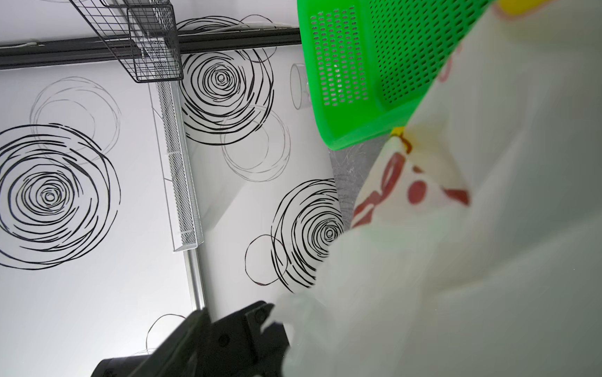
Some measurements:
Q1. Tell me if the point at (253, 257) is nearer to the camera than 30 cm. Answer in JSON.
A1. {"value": false}

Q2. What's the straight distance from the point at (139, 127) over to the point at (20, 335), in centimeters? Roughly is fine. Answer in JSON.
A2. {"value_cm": 50}

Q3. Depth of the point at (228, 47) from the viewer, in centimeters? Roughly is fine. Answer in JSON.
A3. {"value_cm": 64}

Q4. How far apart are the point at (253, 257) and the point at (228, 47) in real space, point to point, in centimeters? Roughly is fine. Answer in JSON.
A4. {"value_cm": 54}

